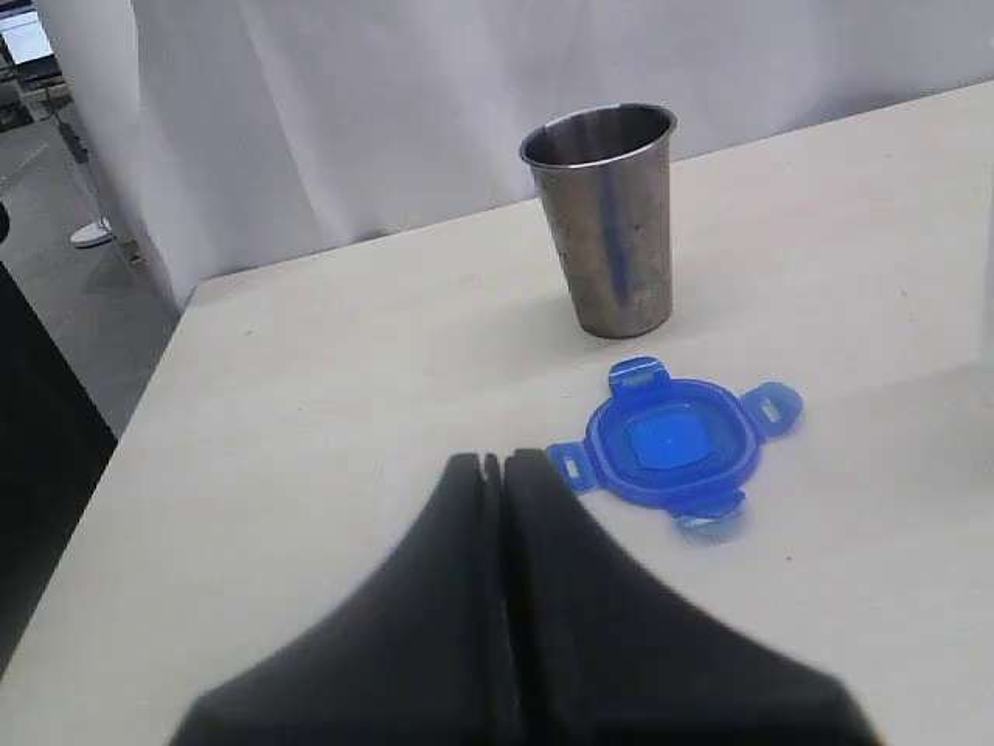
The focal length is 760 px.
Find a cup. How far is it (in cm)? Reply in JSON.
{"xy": [598, 201], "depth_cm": 41.3}
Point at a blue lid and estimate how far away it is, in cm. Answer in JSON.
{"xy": [671, 443], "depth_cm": 38.0}
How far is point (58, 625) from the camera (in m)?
0.381
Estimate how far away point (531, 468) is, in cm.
10.8
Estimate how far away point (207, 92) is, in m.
0.622
